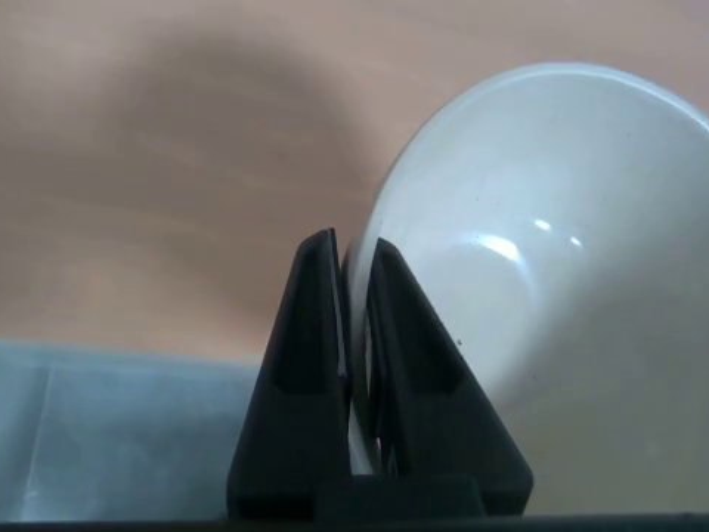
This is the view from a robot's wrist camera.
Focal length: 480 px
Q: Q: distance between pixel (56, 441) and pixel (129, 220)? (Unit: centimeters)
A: 84.0
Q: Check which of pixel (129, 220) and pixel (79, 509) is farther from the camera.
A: pixel (79, 509)
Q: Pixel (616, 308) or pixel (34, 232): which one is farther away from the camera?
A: pixel (34, 232)
